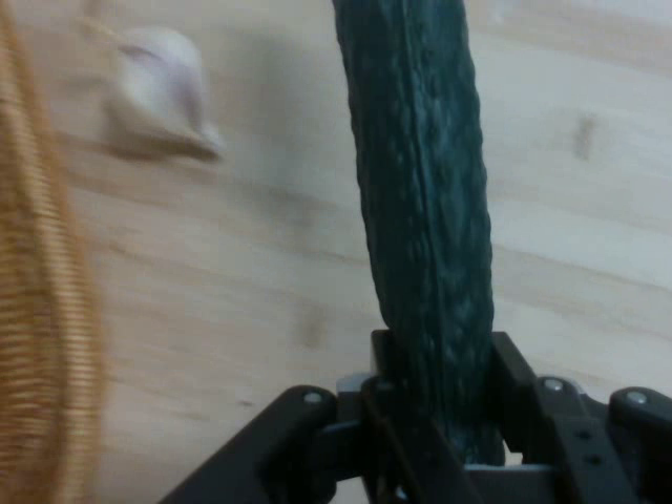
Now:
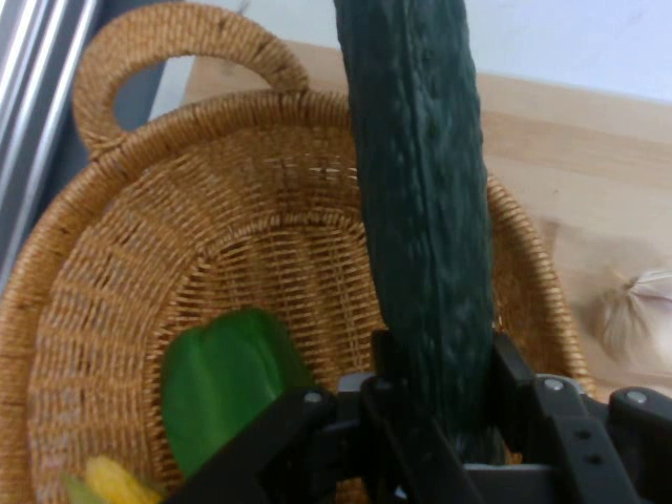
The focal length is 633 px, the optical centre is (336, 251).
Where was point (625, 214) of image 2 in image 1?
out of view
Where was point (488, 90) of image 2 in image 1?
out of view
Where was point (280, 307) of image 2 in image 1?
out of view
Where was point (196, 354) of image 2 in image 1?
out of view
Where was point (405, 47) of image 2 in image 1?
moved
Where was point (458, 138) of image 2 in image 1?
moved
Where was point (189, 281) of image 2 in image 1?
out of view
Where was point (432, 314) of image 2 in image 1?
moved
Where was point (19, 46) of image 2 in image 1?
out of view
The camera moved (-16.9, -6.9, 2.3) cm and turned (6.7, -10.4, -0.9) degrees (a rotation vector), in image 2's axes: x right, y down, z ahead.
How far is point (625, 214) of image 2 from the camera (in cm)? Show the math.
Match in image 1: out of view, so can't triangulate
Depth ≈ 30.9 cm
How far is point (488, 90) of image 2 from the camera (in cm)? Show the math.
Match in image 1: out of view, so can't triangulate
Depth ≈ 33.3 cm
